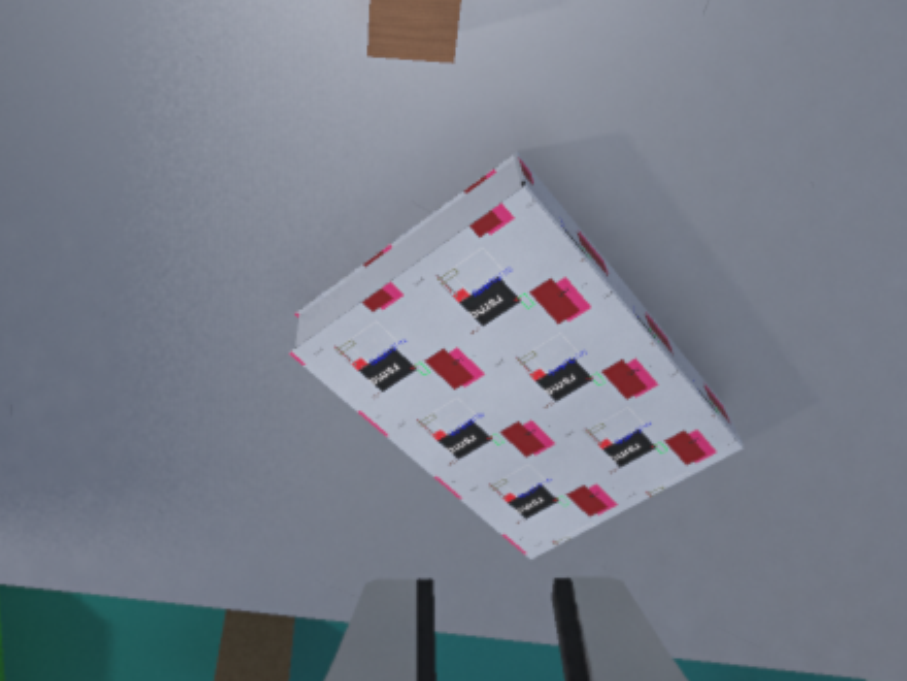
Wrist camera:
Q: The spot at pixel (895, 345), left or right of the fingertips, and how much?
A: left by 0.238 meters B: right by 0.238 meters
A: B
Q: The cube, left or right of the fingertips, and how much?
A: Left by 0.009 meters
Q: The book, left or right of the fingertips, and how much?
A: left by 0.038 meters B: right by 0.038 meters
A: B
